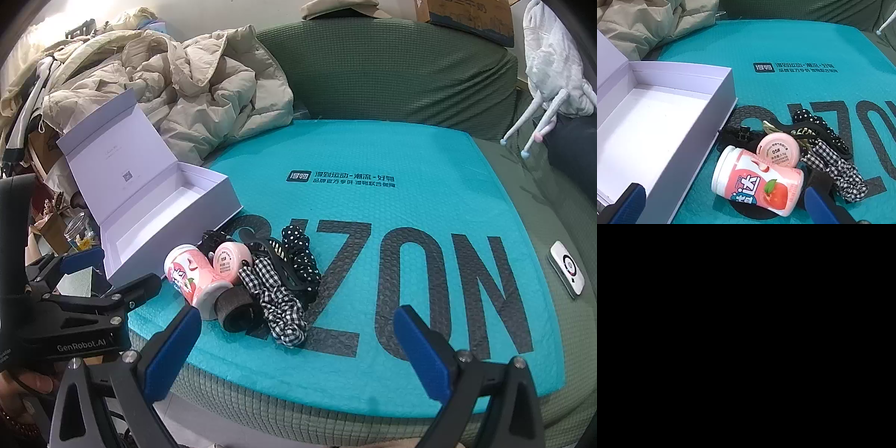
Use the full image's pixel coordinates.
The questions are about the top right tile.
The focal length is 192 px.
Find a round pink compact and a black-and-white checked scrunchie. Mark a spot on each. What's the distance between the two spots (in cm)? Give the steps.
Round pink compact: at (778, 151), depth: about 20.5 cm
Black-and-white checked scrunchie: at (838, 171), depth: about 18.5 cm
Difference across the image: about 7.2 cm
Depth difference = 20.5 - 18.5 = 2.0 cm
Distance = sqrt(difference across the image^2 + depth difference^2) = sqrt(7.2^2 + 2.0^2) = 7.5 cm
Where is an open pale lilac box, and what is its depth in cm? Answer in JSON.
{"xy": [645, 127], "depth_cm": 28.0}
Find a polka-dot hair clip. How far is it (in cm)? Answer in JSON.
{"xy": [822, 127], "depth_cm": 21.0}
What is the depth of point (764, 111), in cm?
28.9
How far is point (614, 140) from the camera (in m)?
0.27
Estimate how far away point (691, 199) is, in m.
0.20
